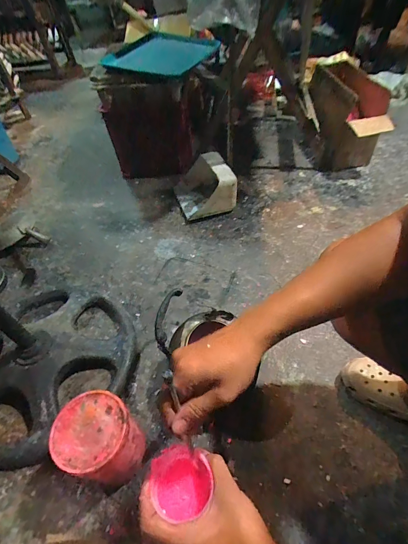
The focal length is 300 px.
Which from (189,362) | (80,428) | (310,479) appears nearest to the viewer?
(189,362)

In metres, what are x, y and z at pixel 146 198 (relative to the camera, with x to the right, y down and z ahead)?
(-0.244, -0.313, 1.256)

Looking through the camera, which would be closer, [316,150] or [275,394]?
[275,394]

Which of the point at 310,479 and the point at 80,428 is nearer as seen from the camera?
the point at 80,428

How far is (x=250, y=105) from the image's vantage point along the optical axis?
64.44 inches

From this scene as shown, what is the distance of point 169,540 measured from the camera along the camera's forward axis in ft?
0.992

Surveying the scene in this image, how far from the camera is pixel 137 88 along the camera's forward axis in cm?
108.7

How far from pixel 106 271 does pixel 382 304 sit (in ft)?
2.760

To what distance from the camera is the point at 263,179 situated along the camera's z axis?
1.267 metres

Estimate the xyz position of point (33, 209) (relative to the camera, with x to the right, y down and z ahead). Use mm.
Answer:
(-741, -272, 1287)

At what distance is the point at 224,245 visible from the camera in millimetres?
1057

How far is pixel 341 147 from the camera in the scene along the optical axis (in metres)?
1.172

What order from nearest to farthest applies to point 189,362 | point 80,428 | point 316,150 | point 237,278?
point 189,362 < point 80,428 < point 237,278 < point 316,150

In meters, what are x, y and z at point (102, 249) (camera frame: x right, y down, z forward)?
(-0.371, -0.081, 1.087)

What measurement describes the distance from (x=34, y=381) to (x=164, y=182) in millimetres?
907

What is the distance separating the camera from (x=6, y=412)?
2.434ft

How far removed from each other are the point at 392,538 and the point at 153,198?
119.6cm

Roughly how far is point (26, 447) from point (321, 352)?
734 millimetres

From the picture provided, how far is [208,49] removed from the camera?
123.9 centimetres

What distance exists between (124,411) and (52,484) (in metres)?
0.282

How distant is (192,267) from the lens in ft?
3.298

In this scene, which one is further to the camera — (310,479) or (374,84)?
(374,84)

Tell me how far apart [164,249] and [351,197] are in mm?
741
